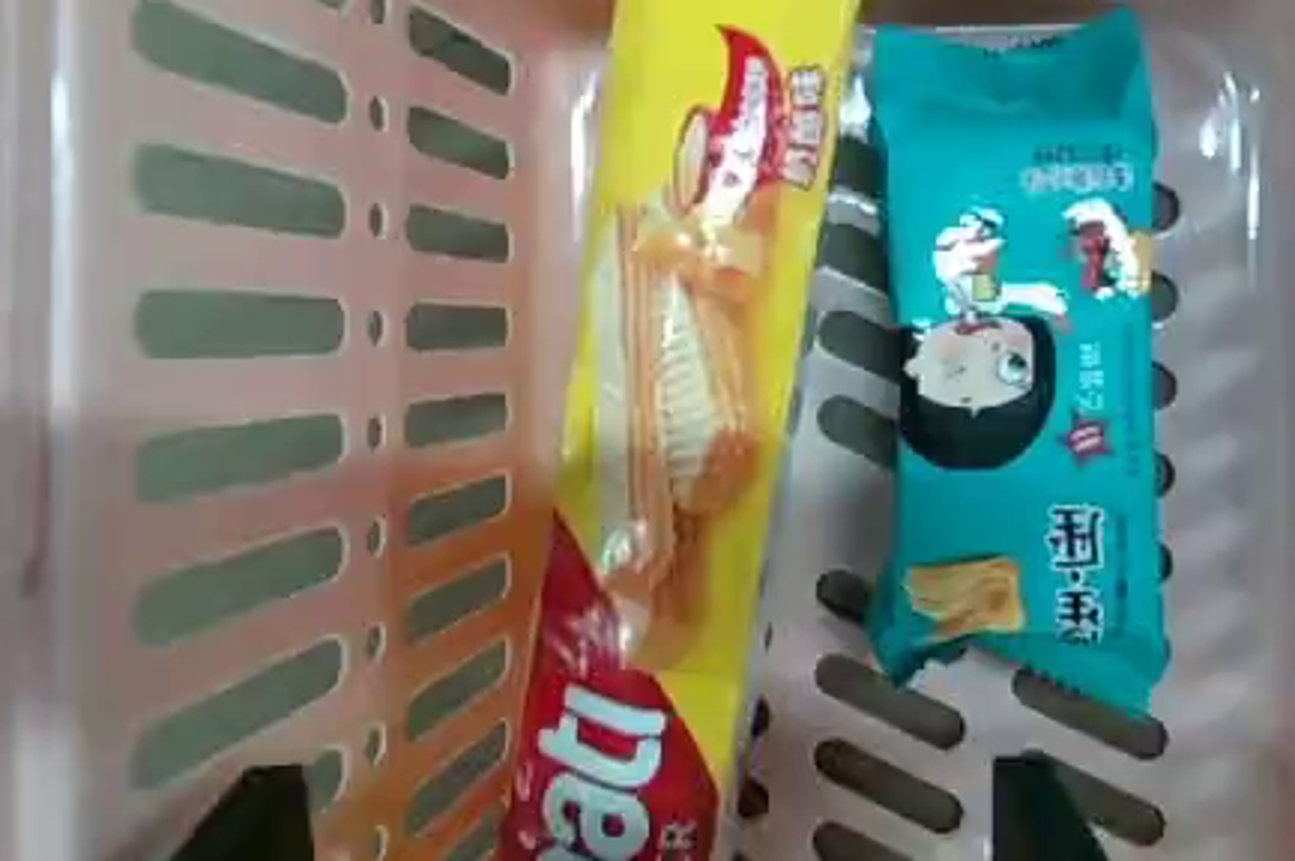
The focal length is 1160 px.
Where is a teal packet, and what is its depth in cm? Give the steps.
Pixel: (1015, 192)
Endpoints: (1005, 48), (1020, 664)
Size in pixels = √((1020 − 1005)² + (664 − 48)²) = 616 px
True size ≈ 11.4 cm
Depth = focal length × true size ÷ size in pixels = 1160 × 11.4 ÷ 616 = 21.5 cm
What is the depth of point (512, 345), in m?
0.237
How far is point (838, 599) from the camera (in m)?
0.246
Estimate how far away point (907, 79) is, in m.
0.218
